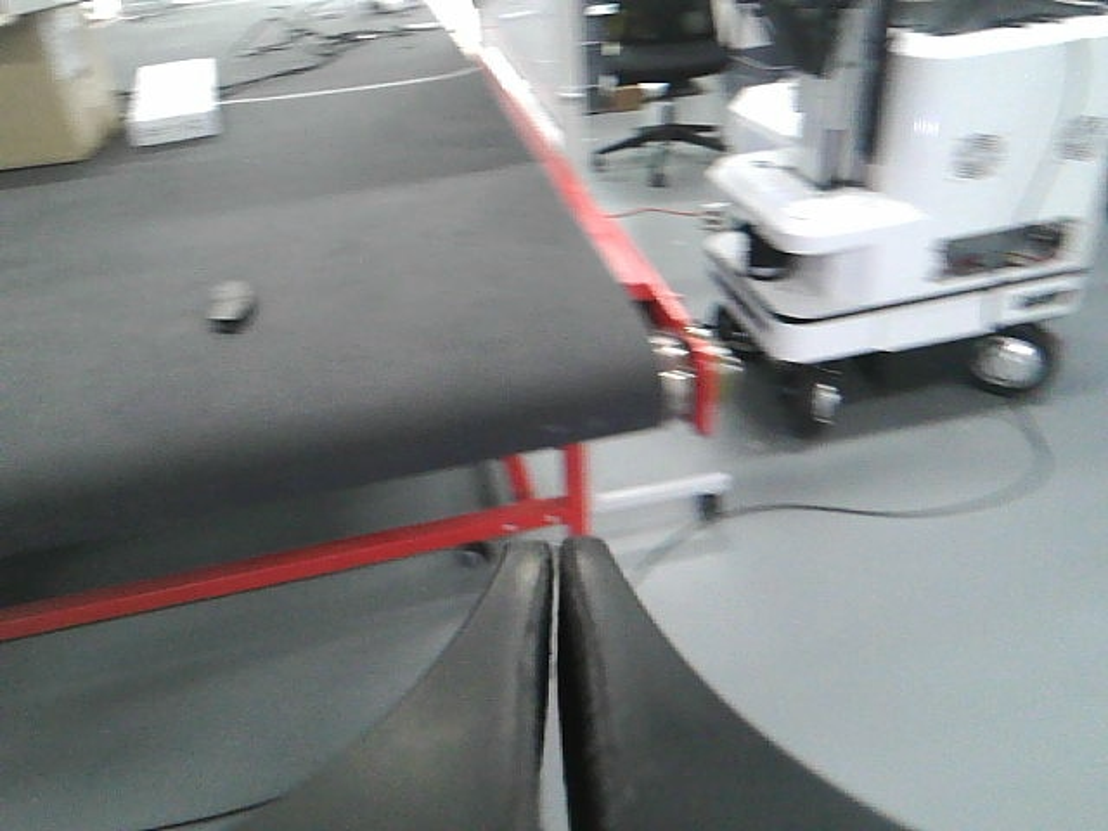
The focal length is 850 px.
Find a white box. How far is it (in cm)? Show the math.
Location: (175, 96)
Opposite edges: (131, 106), (217, 97)
Size in pixels = √((217 - 131)² + (106 - 97)²) = 86 px
Real size ≈ 15.4 cm
Distance = focal length · real size / size in pixels = 850 · 15.4 / 86 = 152.2 cm
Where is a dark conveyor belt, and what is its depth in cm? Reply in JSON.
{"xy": [444, 324], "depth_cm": 86.3}
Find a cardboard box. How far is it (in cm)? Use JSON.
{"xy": [59, 111], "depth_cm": 141.8}
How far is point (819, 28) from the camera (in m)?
1.597
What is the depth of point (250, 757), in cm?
135.3
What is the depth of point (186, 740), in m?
1.389
